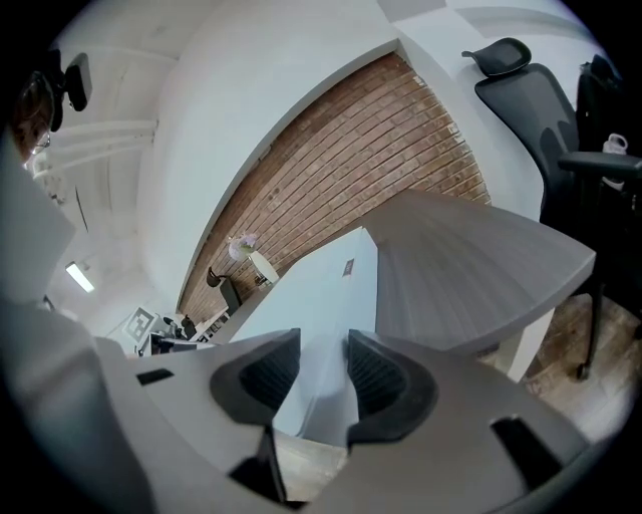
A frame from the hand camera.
Q: The spot at column 200, row 200 is how far from the camera?
A: Maybe 98.8cm.
Q: distance from camera to the spot at column 293, row 174?
A: It's about 86.2cm away.
Q: Camera-to-spot at column 222, row 287 range?
A: It's 154.3cm away.
